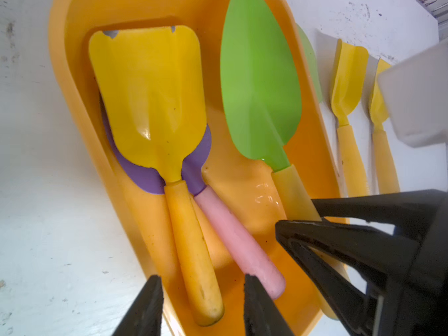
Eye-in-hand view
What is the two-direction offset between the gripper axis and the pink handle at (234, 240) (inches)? right 0.8 inches, down 1.5 inches
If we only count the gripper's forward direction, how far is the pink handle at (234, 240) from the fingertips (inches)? 2.4 inches
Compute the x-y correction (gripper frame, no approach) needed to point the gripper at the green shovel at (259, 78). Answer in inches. right 1.3 inches, up 2.7 inches
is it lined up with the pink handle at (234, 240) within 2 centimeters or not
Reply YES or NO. NO
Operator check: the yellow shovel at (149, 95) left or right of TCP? left
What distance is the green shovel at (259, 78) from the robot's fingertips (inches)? 4.5 inches
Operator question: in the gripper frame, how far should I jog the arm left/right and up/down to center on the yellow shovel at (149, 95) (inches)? left 1.4 inches, up 2.4 inches
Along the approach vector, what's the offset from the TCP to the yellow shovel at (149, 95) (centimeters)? 7.5 centimeters
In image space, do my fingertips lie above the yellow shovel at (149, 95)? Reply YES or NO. NO
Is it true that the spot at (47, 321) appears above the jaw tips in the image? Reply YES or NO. NO
